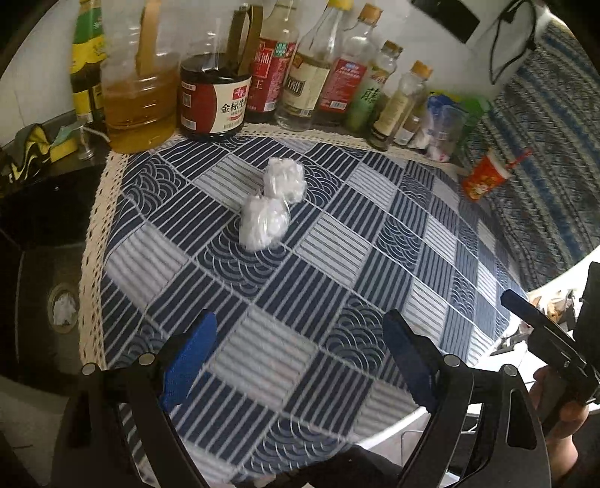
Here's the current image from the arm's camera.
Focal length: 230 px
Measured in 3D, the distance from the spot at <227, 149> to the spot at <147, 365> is two hundred ninety-four millimetres.
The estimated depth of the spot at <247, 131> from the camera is three hundred twenty-one millimetres.
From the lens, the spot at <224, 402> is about one hundred sixty-one millimetres away.
